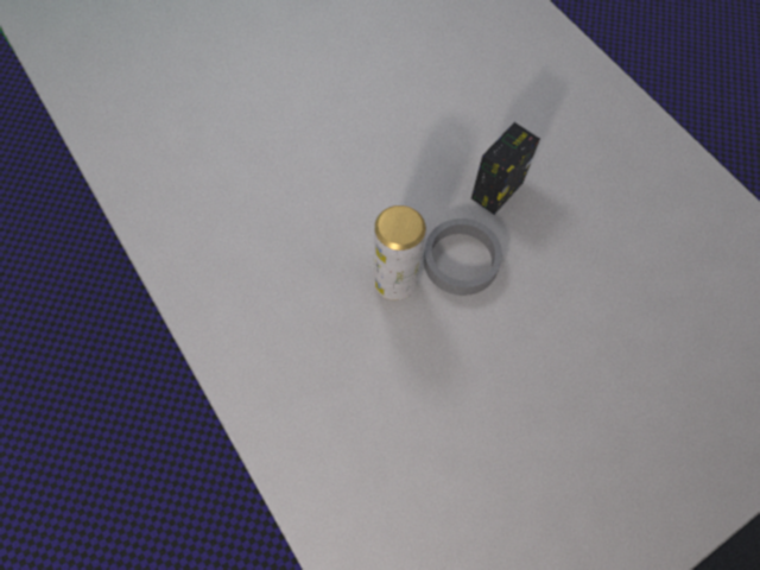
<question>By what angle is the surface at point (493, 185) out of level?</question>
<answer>90°</answer>
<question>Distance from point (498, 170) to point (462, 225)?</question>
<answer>3.2 inches</answer>
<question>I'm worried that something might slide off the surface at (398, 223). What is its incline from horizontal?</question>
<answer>0°</answer>
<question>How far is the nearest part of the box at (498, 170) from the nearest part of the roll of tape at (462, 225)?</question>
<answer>1.3 inches</answer>
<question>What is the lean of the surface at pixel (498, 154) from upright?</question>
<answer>90°</answer>
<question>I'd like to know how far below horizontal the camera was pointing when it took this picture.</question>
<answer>65°</answer>
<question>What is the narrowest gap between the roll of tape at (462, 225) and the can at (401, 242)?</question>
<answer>0.5 inches</answer>
